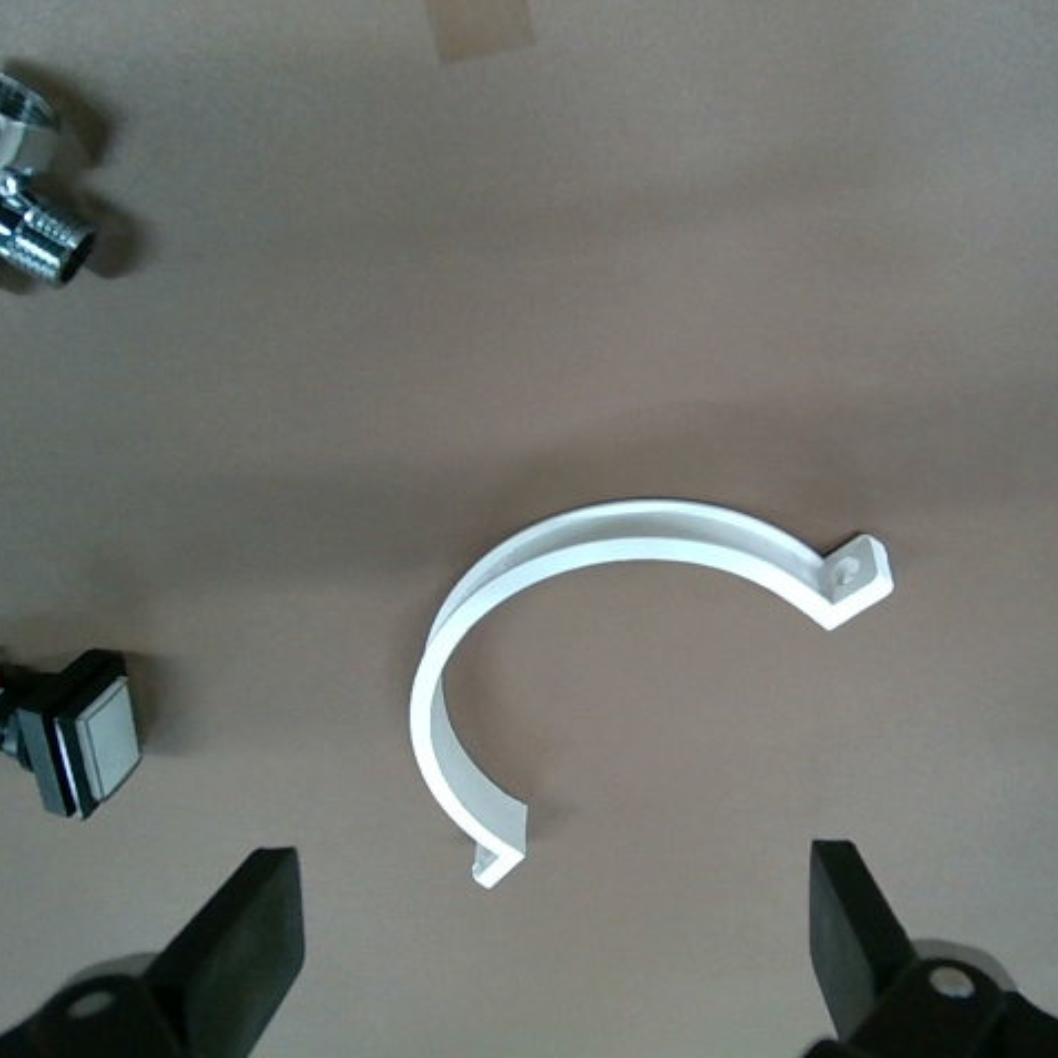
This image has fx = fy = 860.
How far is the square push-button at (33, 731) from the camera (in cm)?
29.5
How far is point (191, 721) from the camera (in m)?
0.315
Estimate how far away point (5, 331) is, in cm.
23.9
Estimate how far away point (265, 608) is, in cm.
28.9
